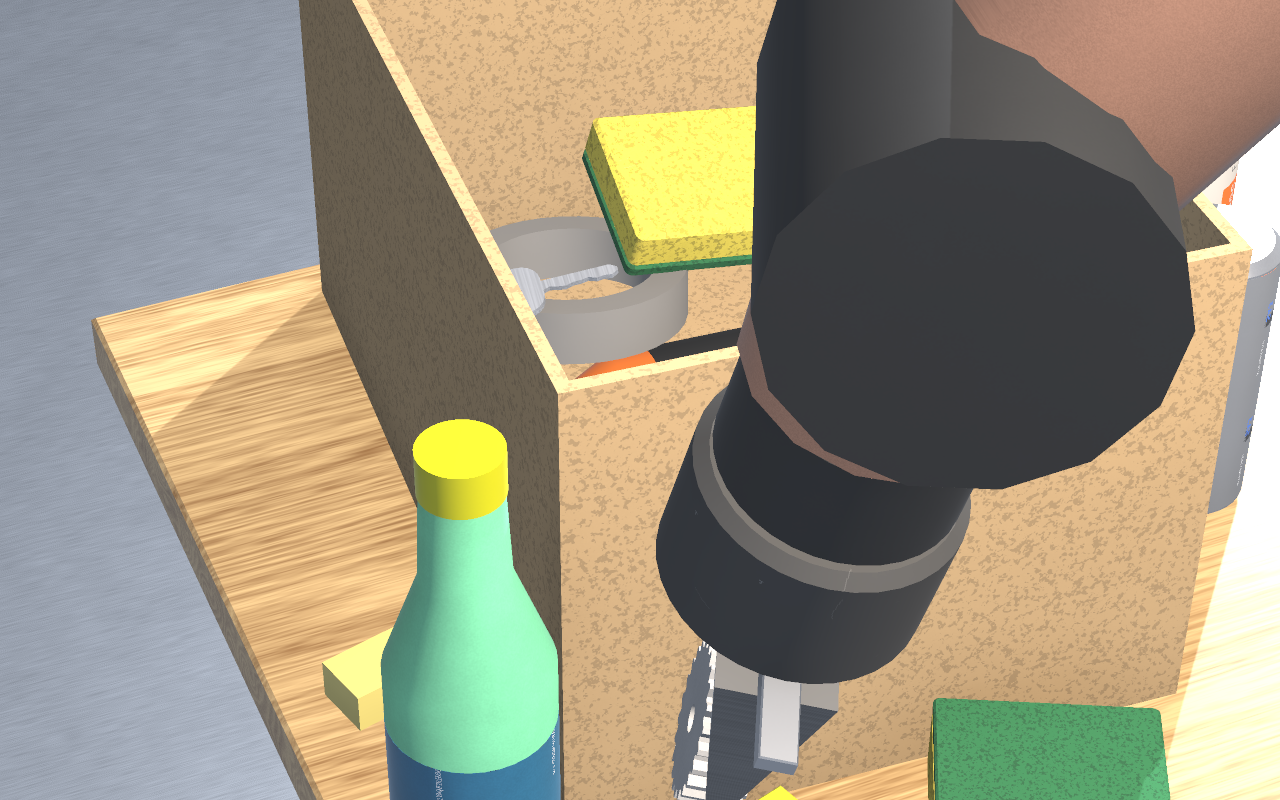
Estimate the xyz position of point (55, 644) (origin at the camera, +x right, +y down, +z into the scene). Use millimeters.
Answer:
(-494, 207, 2369)

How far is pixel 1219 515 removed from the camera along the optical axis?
1223 millimetres

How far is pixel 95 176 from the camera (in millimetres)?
2925

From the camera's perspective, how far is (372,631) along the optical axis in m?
1.162

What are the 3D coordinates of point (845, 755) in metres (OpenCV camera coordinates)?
(0.080, 0.138, 1.090)

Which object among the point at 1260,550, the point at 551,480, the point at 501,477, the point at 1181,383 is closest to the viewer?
the point at 501,477

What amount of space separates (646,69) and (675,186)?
4.69 inches

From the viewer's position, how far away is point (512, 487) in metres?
1.029

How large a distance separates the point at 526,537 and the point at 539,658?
0.096 metres

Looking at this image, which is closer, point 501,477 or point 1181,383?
point 501,477

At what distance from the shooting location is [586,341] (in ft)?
3.940

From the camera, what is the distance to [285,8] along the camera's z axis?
125.84 inches

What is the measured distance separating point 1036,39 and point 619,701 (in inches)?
17.10

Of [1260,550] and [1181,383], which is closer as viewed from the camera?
[1181,383]

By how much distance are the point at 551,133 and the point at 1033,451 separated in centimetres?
67.9

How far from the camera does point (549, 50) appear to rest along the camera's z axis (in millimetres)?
1304

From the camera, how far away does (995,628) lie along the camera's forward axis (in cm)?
107.5

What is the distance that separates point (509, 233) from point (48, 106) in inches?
73.62

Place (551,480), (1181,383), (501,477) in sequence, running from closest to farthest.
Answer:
(501,477) → (551,480) → (1181,383)

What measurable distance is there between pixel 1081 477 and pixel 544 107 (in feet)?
1.272

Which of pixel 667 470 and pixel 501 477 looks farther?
pixel 667 470

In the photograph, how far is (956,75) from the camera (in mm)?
648

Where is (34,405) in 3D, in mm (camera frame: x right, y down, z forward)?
(-566, 5, 2623)
